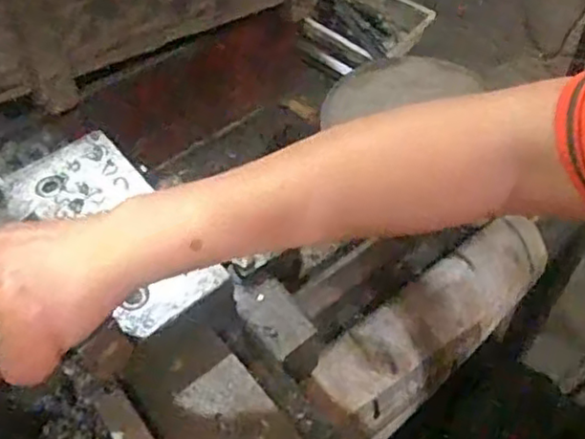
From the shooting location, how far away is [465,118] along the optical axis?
326mm

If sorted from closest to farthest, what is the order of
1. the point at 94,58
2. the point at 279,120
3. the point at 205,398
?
1. the point at 205,398
2. the point at 94,58
3. the point at 279,120

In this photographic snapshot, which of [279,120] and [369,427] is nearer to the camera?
[369,427]

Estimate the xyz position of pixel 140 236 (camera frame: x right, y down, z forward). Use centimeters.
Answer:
(-7.6, 0.8, 34.5)

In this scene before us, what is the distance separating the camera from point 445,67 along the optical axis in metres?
0.659

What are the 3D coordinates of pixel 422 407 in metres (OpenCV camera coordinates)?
(0.122, 0.172, 0.621)

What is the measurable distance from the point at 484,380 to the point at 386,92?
11.63 inches

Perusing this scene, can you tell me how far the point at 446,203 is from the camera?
339mm

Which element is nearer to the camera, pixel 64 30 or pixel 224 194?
pixel 224 194

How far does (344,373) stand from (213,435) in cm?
18.3

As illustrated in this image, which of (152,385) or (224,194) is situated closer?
(224,194)

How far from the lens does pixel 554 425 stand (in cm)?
61.7

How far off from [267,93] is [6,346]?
51.2cm

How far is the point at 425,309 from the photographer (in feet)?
2.075

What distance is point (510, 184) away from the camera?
0.326 meters

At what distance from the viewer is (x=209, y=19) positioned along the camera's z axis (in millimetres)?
633

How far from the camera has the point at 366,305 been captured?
2.132 ft

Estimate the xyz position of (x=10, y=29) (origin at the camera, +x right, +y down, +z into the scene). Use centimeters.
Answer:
(-21.8, -15.0, 52.7)

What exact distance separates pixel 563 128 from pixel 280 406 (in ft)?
0.865

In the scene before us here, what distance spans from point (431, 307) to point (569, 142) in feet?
1.185

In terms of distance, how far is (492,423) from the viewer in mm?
619

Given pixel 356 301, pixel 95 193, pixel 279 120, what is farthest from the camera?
pixel 279 120

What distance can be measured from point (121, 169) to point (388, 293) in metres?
0.280
